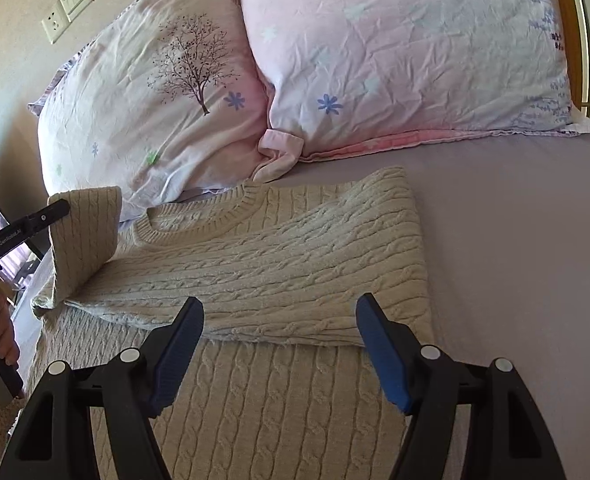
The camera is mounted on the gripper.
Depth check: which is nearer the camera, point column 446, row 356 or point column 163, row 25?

point column 446, row 356

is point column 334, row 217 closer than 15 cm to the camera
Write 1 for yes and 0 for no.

0

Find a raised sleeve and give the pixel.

column 86, row 238

